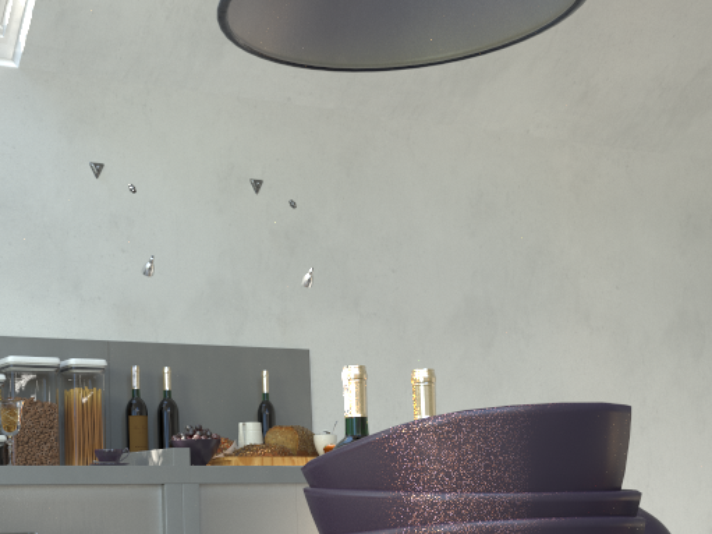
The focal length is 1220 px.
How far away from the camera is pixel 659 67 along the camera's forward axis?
5176 mm

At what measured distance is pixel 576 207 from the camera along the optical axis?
517 centimetres

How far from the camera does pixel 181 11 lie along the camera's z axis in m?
4.07

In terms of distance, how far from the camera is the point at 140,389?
393 centimetres

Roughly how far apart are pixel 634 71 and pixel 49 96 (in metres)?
2.36

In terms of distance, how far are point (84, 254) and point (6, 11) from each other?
0.82 m

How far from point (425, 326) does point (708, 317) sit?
1446mm

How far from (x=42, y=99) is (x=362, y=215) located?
1.27 metres

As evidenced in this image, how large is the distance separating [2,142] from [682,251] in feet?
9.67

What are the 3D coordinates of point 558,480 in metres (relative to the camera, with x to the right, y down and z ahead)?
(0.12, 0.13, 0.79)

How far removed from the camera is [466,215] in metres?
4.85

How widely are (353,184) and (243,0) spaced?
3029 millimetres

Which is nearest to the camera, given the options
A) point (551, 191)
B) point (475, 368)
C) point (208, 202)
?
point (208, 202)

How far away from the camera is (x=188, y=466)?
11.0 ft

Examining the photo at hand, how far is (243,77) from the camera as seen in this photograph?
14.2ft

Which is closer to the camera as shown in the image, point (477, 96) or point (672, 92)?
point (477, 96)

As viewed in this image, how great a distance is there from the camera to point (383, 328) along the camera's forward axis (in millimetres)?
4540

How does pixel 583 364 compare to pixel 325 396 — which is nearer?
pixel 325 396

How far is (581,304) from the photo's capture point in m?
5.10

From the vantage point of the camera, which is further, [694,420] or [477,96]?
[694,420]

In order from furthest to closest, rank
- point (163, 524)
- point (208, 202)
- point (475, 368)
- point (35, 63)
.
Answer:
point (475, 368) → point (208, 202) → point (35, 63) → point (163, 524)

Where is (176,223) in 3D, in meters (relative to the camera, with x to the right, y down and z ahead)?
(-0.60, -0.15, 4.13)

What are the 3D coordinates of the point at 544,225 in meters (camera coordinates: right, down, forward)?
(0.71, -0.15, 5.06)
